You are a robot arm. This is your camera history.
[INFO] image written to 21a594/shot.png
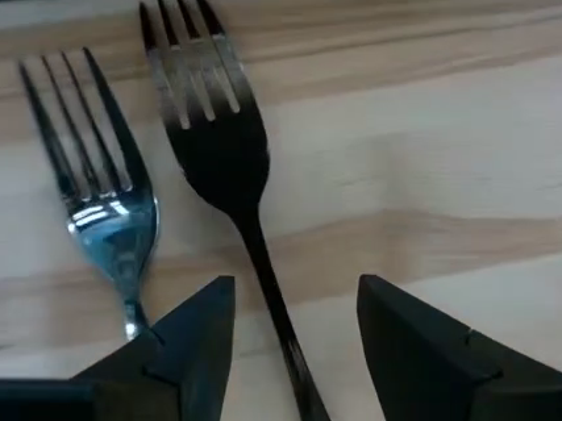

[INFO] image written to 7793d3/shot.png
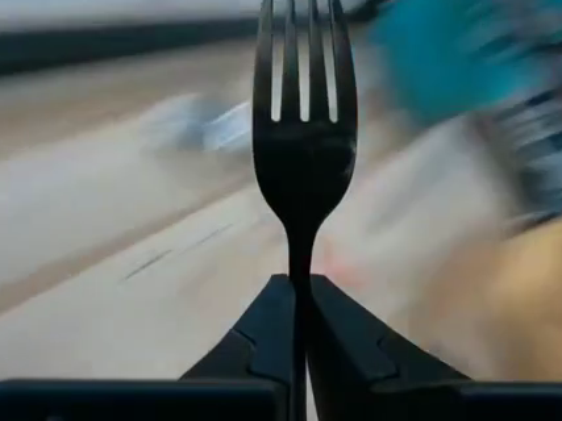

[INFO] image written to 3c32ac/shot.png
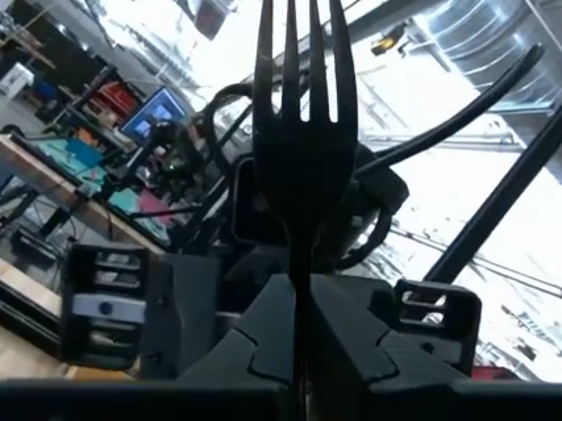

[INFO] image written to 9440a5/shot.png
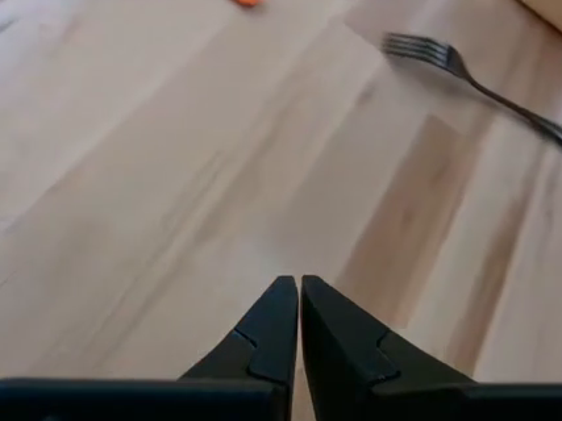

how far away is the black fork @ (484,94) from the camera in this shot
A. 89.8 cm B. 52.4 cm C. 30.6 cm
C
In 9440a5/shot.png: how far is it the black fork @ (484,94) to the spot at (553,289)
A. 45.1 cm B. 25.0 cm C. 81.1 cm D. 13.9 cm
D
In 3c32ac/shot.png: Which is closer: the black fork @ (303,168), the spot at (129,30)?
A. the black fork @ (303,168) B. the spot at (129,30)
A
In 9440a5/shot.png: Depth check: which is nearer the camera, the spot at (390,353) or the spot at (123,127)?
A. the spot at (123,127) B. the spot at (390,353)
B
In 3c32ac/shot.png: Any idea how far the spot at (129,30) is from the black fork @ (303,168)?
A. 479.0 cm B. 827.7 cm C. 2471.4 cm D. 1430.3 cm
A
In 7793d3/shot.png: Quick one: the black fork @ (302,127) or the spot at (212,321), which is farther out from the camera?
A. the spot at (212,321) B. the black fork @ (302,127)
A
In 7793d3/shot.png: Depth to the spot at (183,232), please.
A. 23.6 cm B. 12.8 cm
A
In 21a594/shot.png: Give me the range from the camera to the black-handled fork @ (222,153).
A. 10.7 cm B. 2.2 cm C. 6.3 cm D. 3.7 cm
A
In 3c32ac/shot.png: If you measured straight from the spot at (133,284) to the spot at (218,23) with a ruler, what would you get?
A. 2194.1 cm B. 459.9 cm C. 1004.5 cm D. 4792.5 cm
B
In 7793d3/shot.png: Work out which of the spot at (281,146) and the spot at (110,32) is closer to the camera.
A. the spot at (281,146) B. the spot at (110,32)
A
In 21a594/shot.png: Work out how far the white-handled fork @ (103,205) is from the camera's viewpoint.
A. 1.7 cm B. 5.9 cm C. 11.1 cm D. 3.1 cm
C
